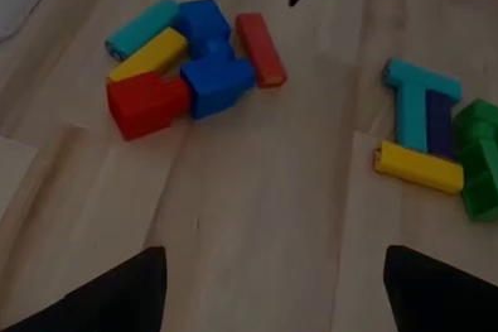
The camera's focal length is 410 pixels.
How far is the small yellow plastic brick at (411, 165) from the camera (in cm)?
36.0
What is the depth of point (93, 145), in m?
0.30
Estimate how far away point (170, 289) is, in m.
0.27
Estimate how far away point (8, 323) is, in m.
0.24
